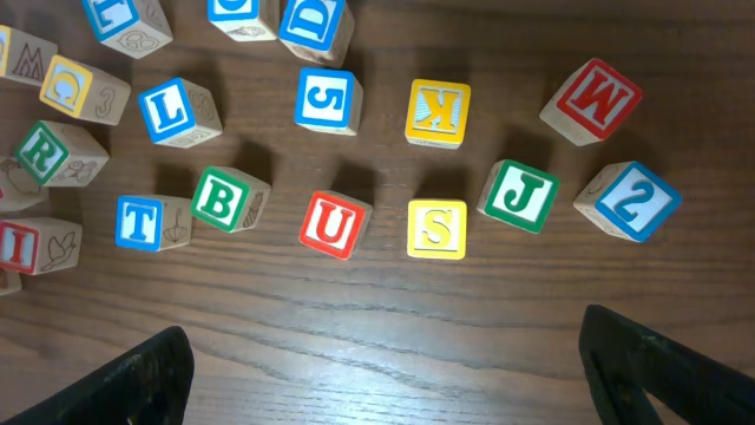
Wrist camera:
<question>vertically in the picture, does the yellow-topped end cube at (66, 84) go down or up to reach the green-topped cube at (517, 198)?
a) up
b) down</question>
<answer>b</answer>
<question>Direction check: does moving the yellow-topped end cube at (66, 84) to the yellow cube at (437, 235) mean going left or right in the image?
a) right
b) left</question>
<answer>a</answer>
<question>Quick one: is the green-topped cube at (517, 198) right or left of the gripper in the frame?
a) right
b) left</question>
<answer>a</answer>
<question>Down or up in the picture: which way must the yellow cube at (437, 235) go to end up at the yellow-topped end cube at (66, 84)?
a) up
b) down</question>
<answer>a</answer>
<question>Would a 5 centimeters advance along the gripper axis leave the fingertips short of the level of the green-topped cube at (517, 198)?
a) Yes
b) No</question>
<answer>a</answer>
